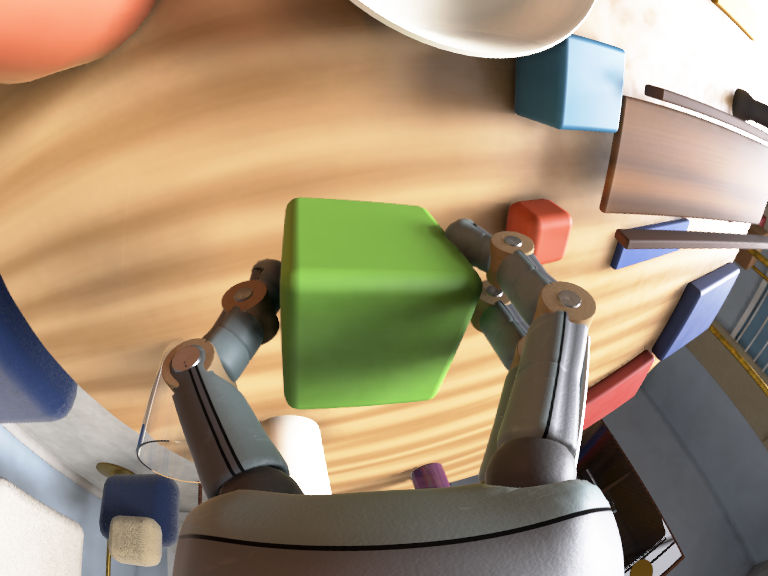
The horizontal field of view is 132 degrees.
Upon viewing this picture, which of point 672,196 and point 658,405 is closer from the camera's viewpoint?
point 672,196

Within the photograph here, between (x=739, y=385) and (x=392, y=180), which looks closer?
(x=392, y=180)

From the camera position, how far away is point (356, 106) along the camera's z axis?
160 mm

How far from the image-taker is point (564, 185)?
223 mm

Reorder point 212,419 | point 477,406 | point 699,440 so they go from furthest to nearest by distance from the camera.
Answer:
point 699,440, point 477,406, point 212,419

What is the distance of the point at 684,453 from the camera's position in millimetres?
2182

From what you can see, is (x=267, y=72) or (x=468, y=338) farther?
(x=468, y=338)

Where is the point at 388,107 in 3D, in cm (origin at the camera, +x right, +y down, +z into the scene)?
(0.2, -9.8, 16.4)

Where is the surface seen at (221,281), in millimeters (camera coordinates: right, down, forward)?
(-106, -4, 201)

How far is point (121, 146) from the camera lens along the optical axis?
0.132 metres

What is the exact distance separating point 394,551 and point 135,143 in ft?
0.668

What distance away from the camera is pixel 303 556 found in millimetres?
29

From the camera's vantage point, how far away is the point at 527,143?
19.5 cm

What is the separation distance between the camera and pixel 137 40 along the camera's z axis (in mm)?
103

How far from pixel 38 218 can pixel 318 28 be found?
21.1 centimetres

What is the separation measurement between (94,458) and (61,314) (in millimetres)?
2548

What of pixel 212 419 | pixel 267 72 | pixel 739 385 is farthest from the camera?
pixel 739 385

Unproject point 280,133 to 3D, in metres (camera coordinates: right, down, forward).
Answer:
(-0.055, -0.082, 0.158)

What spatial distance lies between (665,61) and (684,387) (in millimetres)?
3716

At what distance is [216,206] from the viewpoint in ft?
0.563

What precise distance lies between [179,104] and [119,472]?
2.759 m

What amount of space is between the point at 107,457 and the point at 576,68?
2765mm

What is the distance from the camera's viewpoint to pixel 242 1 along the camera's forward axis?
110 mm
